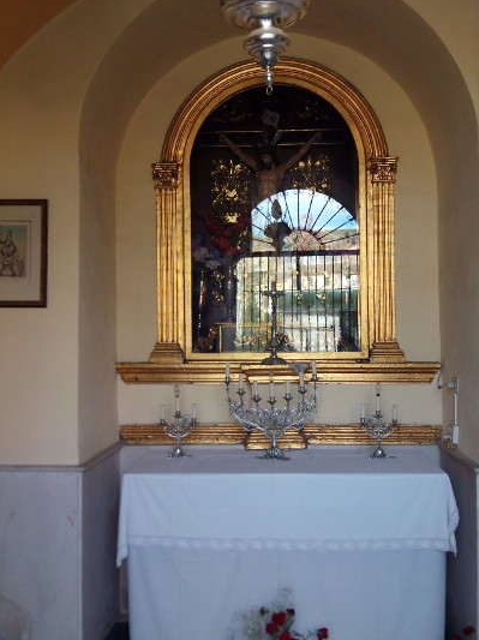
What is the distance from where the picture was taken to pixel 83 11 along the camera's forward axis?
3833mm

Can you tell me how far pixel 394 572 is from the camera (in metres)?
3.76

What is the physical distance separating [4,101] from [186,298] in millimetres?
1585

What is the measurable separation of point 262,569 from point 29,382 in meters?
1.54

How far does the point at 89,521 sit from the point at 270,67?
100 inches

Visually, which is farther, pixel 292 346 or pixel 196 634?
pixel 292 346

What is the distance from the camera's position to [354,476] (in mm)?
3773

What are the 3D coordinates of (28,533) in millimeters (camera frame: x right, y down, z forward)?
(-1079, 1091, 3791)

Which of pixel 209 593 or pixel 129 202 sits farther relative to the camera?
pixel 129 202

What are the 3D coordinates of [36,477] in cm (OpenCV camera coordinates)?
(-104, 80, 378)

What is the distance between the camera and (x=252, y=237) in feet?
16.0

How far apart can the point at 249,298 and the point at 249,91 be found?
4.48ft

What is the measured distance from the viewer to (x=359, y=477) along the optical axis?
377cm

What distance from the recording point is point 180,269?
469 centimetres

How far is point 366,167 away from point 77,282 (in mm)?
1980

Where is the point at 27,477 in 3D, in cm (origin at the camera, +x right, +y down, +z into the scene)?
(-109, 80, 379)

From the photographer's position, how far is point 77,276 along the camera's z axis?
3839mm

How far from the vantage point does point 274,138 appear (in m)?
4.88

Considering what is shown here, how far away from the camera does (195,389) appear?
4.64 metres

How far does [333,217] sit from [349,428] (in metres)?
1.37

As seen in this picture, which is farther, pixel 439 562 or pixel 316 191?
pixel 316 191
